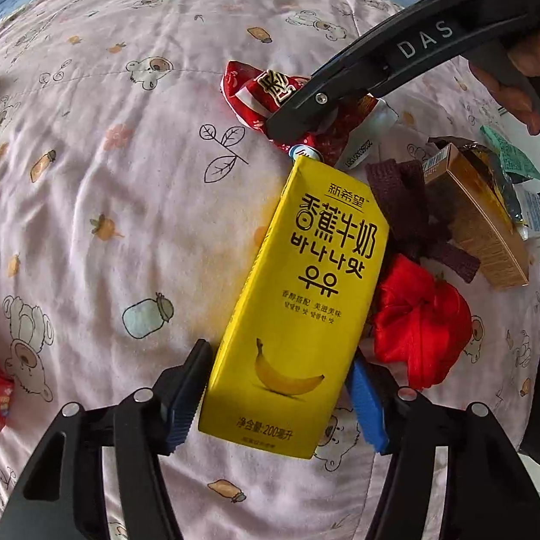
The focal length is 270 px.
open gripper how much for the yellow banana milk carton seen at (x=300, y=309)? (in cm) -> That'd be about 4.9 cm.
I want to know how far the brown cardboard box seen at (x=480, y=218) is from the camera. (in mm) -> Estimated at 135 mm.
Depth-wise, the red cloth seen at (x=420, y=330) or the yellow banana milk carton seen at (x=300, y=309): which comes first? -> The yellow banana milk carton is closer.
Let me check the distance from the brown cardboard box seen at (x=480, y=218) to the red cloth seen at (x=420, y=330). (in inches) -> About 3.8 in, straight-line.
